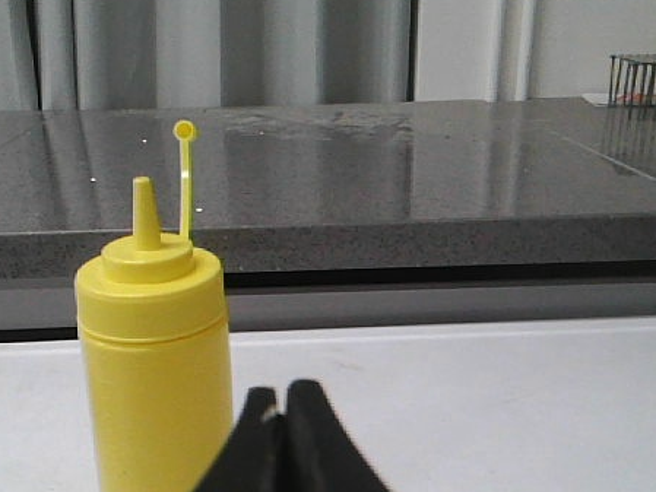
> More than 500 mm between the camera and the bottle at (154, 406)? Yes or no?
No.
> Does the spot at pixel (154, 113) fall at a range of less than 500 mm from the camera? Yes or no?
No.
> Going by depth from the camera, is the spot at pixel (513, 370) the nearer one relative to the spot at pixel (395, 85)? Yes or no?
Yes.
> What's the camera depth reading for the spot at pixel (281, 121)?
The depth is 1027 mm.
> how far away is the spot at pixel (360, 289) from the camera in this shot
Roughly 616 mm.
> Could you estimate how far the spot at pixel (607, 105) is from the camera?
That's 1123 mm.
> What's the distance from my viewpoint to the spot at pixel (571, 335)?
I'd say 608 mm.
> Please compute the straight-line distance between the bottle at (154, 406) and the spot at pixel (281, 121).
Approximately 779 mm.
